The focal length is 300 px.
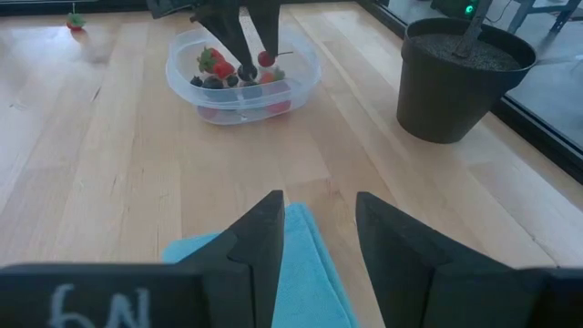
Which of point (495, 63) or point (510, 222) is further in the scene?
point (495, 63)

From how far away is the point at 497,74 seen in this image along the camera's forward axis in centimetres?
25.1

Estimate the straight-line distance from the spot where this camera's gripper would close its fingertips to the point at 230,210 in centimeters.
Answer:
15.5

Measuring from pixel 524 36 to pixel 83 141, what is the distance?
342.7 cm

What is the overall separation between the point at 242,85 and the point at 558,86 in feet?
8.40

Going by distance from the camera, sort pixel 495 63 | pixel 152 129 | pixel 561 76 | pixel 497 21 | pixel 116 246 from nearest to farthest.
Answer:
1. pixel 116 246
2. pixel 495 63
3. pixel 152 129
4. pixel 561 76
5. pixel 497 21

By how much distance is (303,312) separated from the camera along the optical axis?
0.575 feet

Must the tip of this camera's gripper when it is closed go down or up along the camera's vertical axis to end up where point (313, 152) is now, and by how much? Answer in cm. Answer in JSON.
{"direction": "up", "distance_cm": 3.1}

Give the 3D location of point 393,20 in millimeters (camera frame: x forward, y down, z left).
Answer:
(541, -265, -184)

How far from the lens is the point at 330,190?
0.27 metres

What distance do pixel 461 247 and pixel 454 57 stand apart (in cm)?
27.9

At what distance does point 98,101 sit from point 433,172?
15.15 inches

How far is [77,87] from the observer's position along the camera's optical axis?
0.37m

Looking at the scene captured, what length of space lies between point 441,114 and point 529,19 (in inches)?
145.50

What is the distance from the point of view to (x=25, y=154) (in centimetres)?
28.5

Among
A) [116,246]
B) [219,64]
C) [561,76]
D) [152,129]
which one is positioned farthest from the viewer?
[561,76]

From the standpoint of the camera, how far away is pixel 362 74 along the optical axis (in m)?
0.42

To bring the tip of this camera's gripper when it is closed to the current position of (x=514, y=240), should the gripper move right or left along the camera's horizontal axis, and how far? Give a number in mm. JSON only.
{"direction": "right", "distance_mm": 169}

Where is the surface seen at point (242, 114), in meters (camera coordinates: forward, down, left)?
(0.315, -0.054, 0.053)

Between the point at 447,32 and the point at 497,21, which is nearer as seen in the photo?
the point at 447,32

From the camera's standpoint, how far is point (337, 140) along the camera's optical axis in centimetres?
31.9

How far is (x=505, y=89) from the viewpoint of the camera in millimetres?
269

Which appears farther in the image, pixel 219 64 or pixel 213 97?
pixel 219 64

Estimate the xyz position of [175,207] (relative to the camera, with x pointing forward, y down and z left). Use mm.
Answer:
(249, 36, 99)

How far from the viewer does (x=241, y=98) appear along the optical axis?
29.7 cm

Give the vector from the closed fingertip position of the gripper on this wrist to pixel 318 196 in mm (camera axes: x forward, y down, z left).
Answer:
(155, 10, -12)

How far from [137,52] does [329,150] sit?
0.34m
